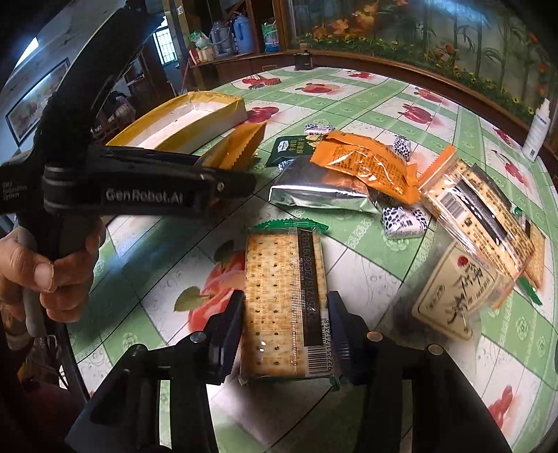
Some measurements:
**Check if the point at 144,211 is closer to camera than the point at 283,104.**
yes

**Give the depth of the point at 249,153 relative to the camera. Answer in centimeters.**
It's 15 cm away.

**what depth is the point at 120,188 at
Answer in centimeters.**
7 cm, roughly.

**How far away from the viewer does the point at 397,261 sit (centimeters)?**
The point at 397,261 sits about 13 cm away.

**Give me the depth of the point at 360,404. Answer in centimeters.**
I'd estimate 8 cm.

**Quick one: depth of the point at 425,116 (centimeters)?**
The camera is 28 cm from the point at 425,116.

